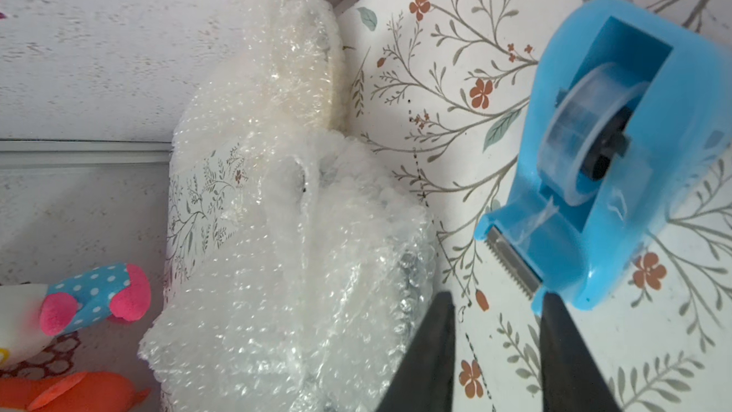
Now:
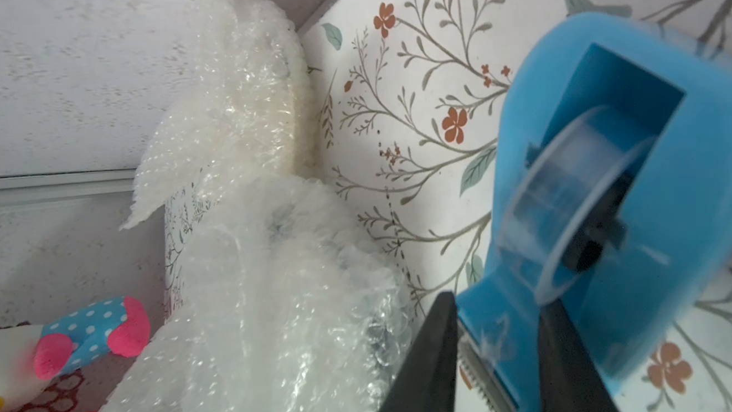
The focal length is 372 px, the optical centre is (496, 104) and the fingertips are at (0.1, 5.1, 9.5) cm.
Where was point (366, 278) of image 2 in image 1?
[403, 213]
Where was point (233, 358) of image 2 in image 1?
[292, 270]
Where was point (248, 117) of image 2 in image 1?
[293, 83]
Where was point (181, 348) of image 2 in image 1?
[221, 282]
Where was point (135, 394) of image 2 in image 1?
[179, 319]
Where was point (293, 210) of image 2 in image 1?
[336, 160]
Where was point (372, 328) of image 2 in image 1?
[406, 255]
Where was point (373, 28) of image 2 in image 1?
[408, 12]
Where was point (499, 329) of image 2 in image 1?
[528, 228]
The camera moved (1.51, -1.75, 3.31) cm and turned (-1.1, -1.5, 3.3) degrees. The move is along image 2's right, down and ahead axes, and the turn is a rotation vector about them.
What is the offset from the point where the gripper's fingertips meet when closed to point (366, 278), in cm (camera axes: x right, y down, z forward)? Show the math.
Match in image 1: (403, 213)
Lens distortion: small
Without the rotation = (403, 213) rotated by (1.1, 1.5, -3.3) degrees = (420, 209)
Parallax in y = 209 - 278 = -69 px
Pixels from centre = 209 - 104 = 105 px
Depth = (focal length * move down - pixels from centre * move ahead) / parallax = (372 * (-1.75) - 105 * 3.31) / (-69) = (-651 - 347.55) / (-69) = -998.55 / (-69) = 14.5 cm
Right of the camera: about -5.1 cm
Down from the camera: about 6.3 cm
From the fingertips = (right, down, depth) - fingertips = (-5.1, 6.3, 14.5) - (0.1, 5.1, 9.5) = (-5.2, 1.2, 5.0) cm
Between the fingers? no
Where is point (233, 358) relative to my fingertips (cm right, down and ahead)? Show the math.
Match in image 1: (292, 270)
Lens distortion: small
Without the rotation = (292, 270) rotated by (1.1, 1.5, -3.3) degrees = (316, 270)
Parallax in y = 270 - 358 = -88 px
Pixels from centre = 270 - 104 = 166 px
Depth = (focal length * move down - pixels from centre * move ahead) / parallax = (372 * (-1.75) - 166 * 3.31) / (-88) = (-651 - 549.46) / (-88) = -1200.46 / (-88) = 13.6 cm
Right of the camera: about -9.7 cm
Down from the camera: about 8.7 cm
From the fingertips = (right, down, depth) - fingertips = (-9.7, 8.7, 13.6) - (0.1, 5.1, 9.5) = (-9.8, 3.6, 4.1) cm
Between the fingers? no
